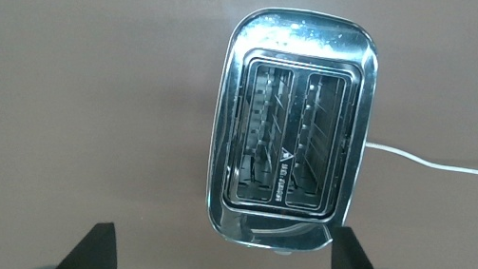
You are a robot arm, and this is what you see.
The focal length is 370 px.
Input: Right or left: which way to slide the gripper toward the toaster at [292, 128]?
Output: Right, that's it.
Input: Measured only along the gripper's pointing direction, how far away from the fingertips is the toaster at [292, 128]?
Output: Roughly 20.9cm.
